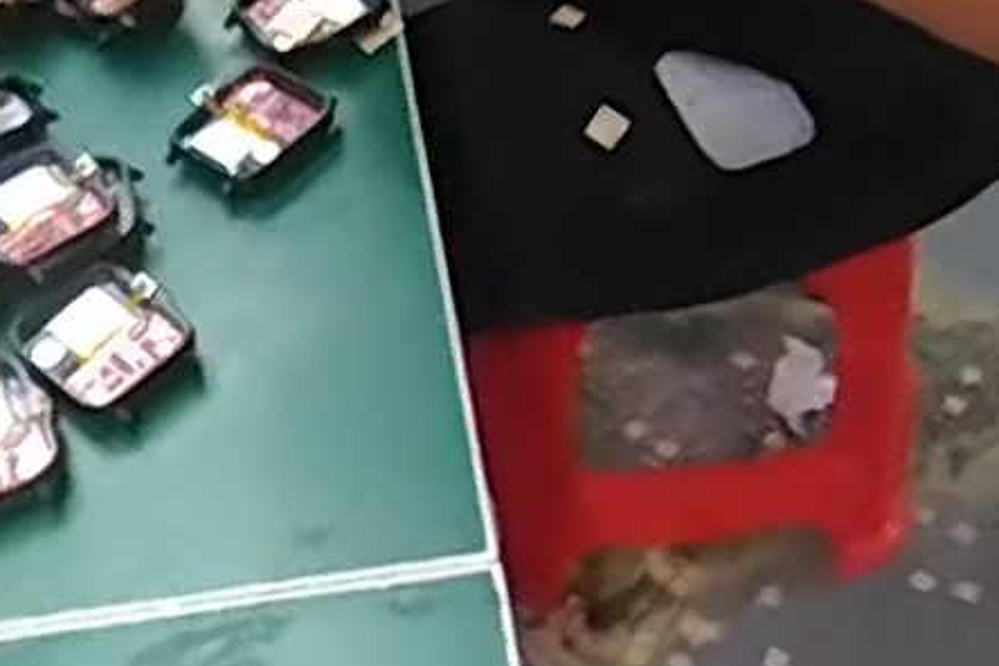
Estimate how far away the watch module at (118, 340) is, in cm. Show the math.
Edge pixels: (44, 386), (166, 292)
Actual size: about 4.1 cm
Size in pixels = sqrt((166 - 44)^2 + (386 - 292)^2) = 154 px
Focal length: about 1490 px
Distance from the camera = focal length * actual size / size in pixels = 1490 * 4.1 / 154 = 39.7 cm
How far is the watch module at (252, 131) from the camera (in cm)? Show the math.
Edge pixels: (290, 74), (214, 188)
Actual size: about 4.1 cm
Size in pixels = sqrt((290 - 214)^2 + (188 - 74)^2) = 137 px
Distance from the camera = focal length * actual size / size in pixels = 1490 * 4.1 / 137 = 44.6 cm
